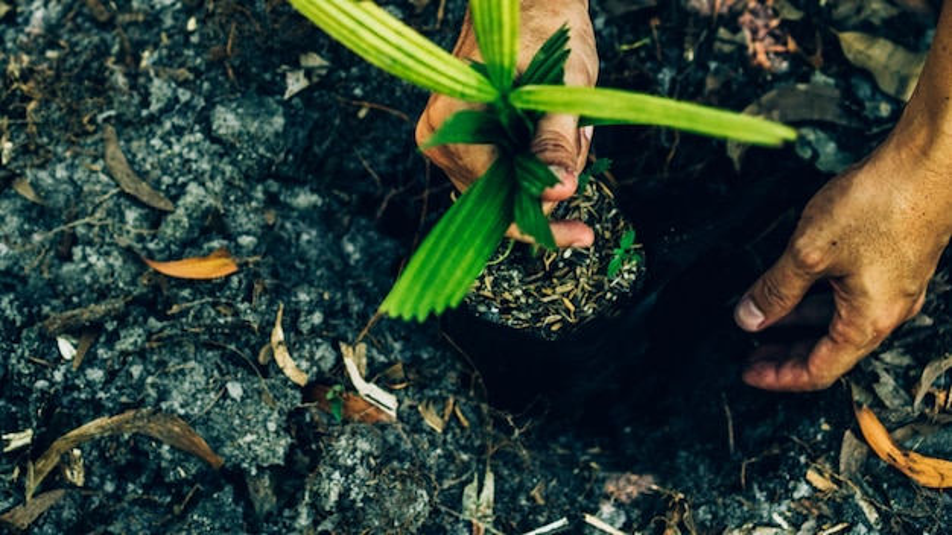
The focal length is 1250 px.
- Tell me the distance from the viewpoint to the plant debris located at (x=122, y=426). In millimetres, please.
= 820
- Estimate the true distance between the green leaf located at (x=651, y=113) and the plant debris located at (x=122, y=426). In millimetres, please.
= 464
- Tell me the distance from the viewpoint to the green leaf located at (x=651, y=113). In millimetres, please.
= 513
- Say the depth of pixel (x=443, y=424). In millimetres, please.
= 881
- Along the viewing direction, how far away is pixel (x=259, y=414), in millimetres?
= 835
